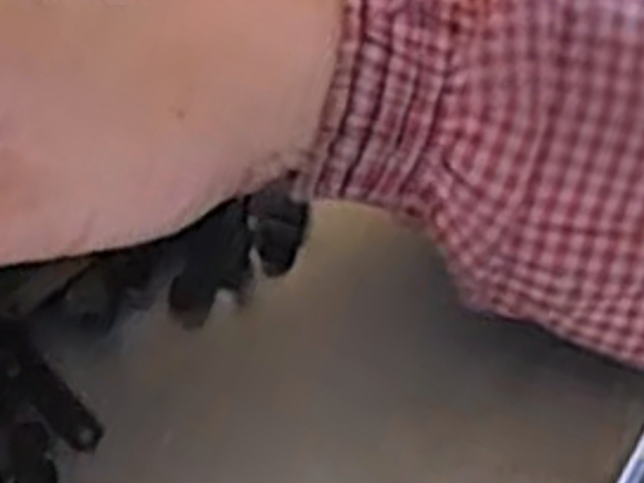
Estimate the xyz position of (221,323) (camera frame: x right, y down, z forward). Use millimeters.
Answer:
(-26, 21, 374)

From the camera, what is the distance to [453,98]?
302 mm

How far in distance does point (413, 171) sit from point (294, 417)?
7.8cm

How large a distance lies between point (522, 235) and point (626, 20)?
5.0 centimetres

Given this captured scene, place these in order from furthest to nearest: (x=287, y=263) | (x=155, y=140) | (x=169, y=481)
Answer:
(x=287, y=263)
(x=169, y=481)
(x=155, y=140)

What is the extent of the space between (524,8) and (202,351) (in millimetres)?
125

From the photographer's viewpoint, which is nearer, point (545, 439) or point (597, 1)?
point (597, 1)

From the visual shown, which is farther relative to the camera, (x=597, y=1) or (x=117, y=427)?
(x=117, y=427)

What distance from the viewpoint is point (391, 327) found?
371mm

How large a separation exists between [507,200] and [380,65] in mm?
39

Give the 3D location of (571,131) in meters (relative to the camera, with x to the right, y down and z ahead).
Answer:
(0.052, -0.023, 0.311)

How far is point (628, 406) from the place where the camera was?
1.147ft

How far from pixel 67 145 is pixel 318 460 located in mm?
109

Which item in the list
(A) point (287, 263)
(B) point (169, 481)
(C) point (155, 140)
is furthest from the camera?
(A) point (287, 263)

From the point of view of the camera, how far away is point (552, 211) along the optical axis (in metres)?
0.318

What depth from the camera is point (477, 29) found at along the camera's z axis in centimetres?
30.4

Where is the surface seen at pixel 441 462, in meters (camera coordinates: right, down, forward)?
(0.028, 0.053, 0.354)

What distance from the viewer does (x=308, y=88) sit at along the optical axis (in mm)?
301

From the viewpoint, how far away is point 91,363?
368 millimetres

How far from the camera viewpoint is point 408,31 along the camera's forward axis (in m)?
0.300

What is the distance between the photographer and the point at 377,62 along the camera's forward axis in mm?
299

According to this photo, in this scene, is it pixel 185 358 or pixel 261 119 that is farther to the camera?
pixel 185 358

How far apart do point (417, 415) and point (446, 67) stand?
9.7 cm
